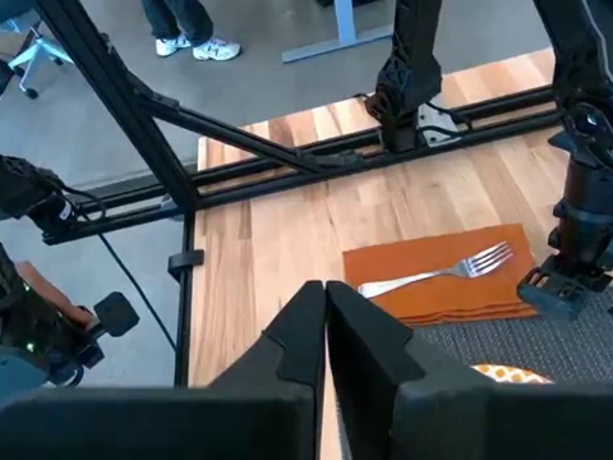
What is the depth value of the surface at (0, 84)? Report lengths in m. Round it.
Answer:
About 2.89 m.
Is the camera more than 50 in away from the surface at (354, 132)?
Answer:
No.
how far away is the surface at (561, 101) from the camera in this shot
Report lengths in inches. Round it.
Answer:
About 14 in.
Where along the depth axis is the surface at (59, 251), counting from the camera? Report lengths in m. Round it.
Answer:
About 1.80 m.
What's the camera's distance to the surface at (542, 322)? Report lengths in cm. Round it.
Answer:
About 49 cm.
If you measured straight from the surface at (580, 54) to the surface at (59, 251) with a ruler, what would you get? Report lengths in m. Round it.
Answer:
About 1.99 m.
